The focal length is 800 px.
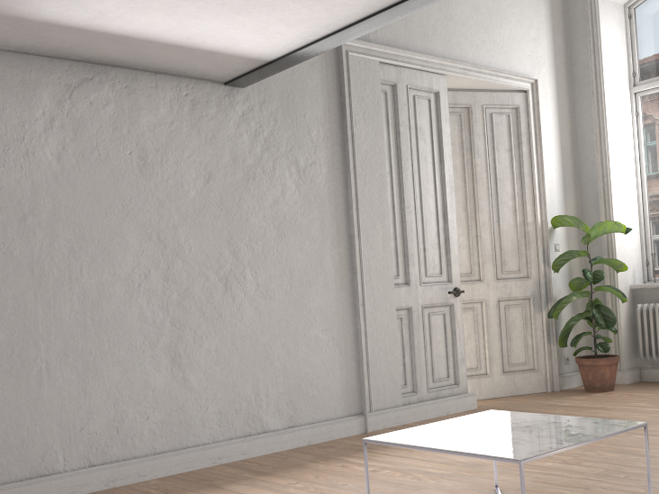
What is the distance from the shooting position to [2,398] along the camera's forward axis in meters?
4.31

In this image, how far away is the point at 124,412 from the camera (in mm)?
4719

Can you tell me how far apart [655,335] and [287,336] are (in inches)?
150

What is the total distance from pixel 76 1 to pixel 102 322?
1792 millimetres

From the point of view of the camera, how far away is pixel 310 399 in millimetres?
5553

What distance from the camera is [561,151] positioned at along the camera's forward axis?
7.68 meters

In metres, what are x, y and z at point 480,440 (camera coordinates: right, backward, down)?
(0.60, -3.12, 0.77)

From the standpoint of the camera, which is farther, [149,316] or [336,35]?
[149,316]

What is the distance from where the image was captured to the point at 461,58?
6.87m

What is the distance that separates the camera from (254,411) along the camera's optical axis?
17.3ft

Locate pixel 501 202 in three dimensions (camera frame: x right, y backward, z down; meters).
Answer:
(1.58, -7.30, -0.41)

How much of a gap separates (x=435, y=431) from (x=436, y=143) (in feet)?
12.0

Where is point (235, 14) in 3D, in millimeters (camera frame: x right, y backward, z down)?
(-471, -4128, -1169)

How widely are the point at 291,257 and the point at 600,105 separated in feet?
12.5

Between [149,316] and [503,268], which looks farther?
[503,268]

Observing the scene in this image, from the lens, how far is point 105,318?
4.70 meters

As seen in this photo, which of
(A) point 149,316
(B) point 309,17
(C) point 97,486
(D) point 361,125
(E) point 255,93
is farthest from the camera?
(D) point 361,125

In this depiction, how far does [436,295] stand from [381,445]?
161 cm

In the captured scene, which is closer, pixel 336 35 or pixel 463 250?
pixel 336 35

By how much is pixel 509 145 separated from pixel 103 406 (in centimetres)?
443

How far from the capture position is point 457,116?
725cm

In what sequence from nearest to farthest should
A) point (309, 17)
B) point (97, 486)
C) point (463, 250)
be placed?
point (309, 17) → point (97, 486) → point (463, 250)

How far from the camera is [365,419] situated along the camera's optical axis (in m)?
5.81
